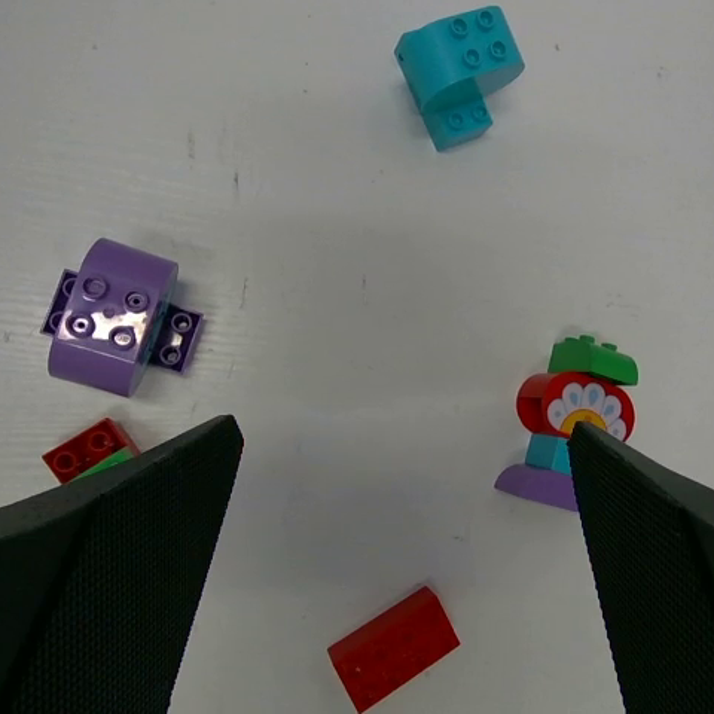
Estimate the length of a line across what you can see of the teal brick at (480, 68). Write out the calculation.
True size ≈ 5.9 cm
Edges: (413, 97), (519, 52)
Apparent size = √((519 − 413)² + (97 − 52)²) = 115 px
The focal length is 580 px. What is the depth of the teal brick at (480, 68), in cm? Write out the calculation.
Depth = focal length × true size ÷ apparent size = 580 × 5.9 ÷ 115 = 29.8 cm
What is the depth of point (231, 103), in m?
0.310
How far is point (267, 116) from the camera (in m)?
0.315
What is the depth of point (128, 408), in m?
0.287
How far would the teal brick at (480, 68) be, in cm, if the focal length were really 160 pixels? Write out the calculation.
Depth = focal length × true size ÷ apparent size = 160 × 5.9 ÷ 115 = 8.2 cm
